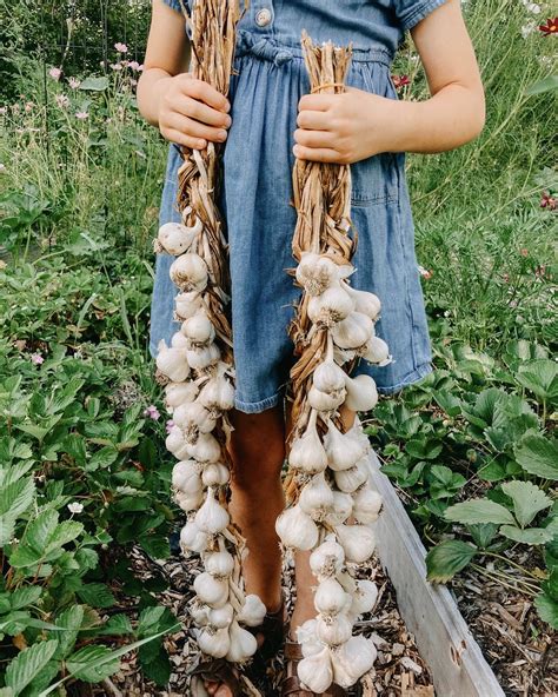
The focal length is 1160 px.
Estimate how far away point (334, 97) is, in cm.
131.9
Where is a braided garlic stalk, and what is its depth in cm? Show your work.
Pixel: (318, 411)
Edge pixels: (327, 44), (341, 684)
Span in the image = √((341 - 327)² + (684 - 44)²) = 640 px
Actual span ≈ 77.0 cm
Distance from the camera = focal length · actual span / span in the image = 1160 · 77.0 / 640 = 139.6 cm
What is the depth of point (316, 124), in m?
1.316
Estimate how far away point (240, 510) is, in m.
1.686
